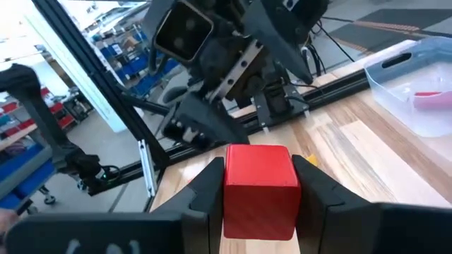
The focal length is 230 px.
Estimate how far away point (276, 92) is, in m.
0.56
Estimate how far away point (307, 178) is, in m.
0.08
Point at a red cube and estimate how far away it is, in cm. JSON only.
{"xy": [258, 190], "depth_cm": 7.9}
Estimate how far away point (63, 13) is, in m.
0.48
